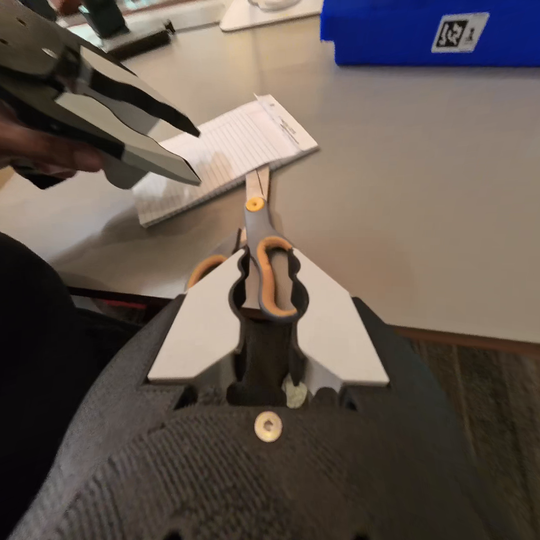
what depth is point (x=241, y=54) at
Give it in centimeters. A rough figure will do. Just the number.
Answer:
38
For this image, determine the depth of point (x=514, y=144). Give it in centimeters. A rough figure will do. Just the number.
Answer:
20
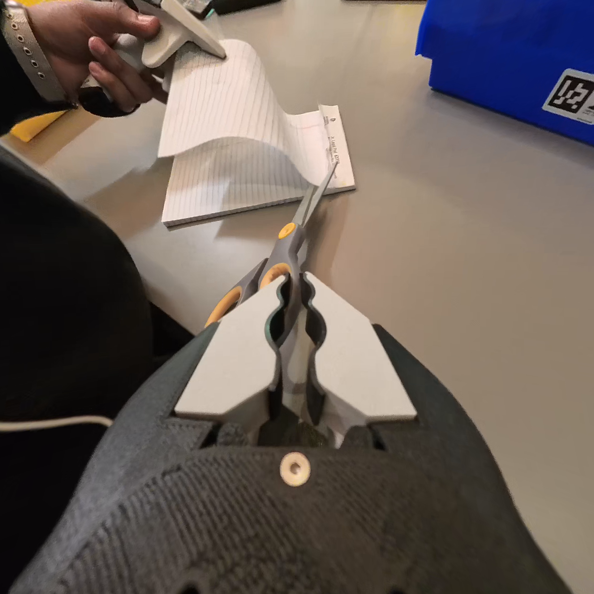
what depth is point (x=105, y=177) at
Give it in centimeters. A rough figure will do. Just the number.
Answer:
33
For this image, determine the depth of point (x=393, y=217). Give it in centimeters. A rough figure will do. Just the number.
Answer:
22
